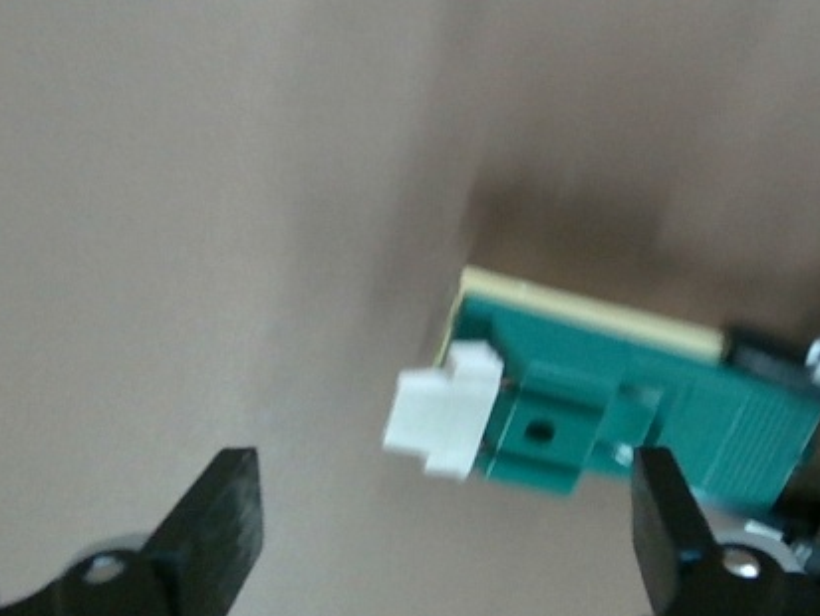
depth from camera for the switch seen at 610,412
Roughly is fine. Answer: 23 cm
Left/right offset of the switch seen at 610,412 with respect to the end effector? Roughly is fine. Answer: Right: 5 cm
